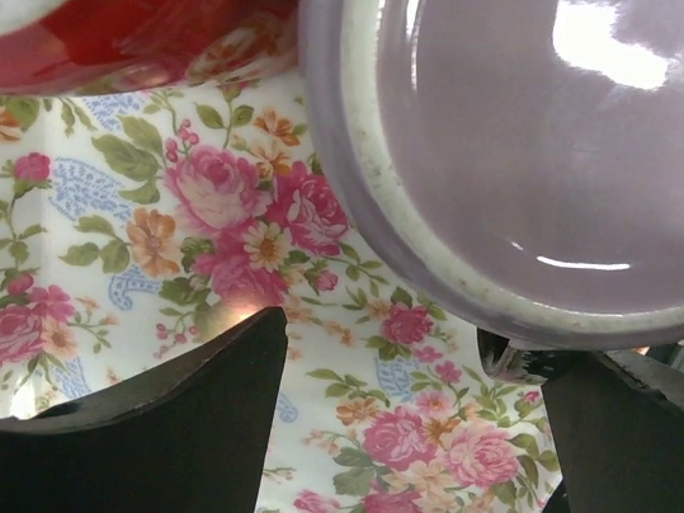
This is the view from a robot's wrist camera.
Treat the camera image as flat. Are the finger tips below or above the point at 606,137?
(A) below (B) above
A
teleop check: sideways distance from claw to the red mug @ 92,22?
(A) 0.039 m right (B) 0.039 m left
B
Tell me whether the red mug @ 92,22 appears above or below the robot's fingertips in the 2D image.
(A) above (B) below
A
